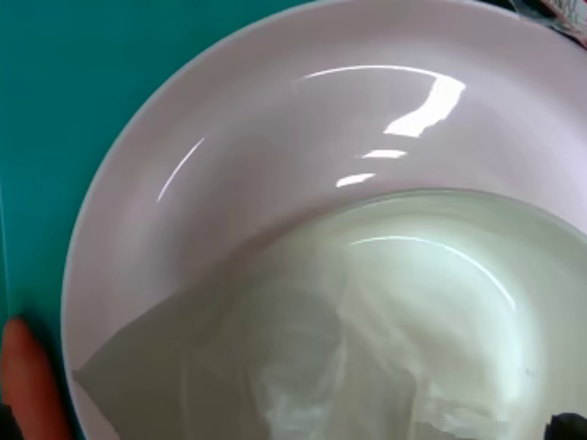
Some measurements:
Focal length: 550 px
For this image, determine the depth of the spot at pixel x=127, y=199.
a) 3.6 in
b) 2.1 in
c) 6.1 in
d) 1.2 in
c
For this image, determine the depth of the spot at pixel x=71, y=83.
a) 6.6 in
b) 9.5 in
a
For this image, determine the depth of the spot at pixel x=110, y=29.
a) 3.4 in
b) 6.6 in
b
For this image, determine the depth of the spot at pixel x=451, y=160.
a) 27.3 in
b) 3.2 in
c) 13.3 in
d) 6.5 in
d
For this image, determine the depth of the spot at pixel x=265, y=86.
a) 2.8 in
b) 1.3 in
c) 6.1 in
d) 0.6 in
c
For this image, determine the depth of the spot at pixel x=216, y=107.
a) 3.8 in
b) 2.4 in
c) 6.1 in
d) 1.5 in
c
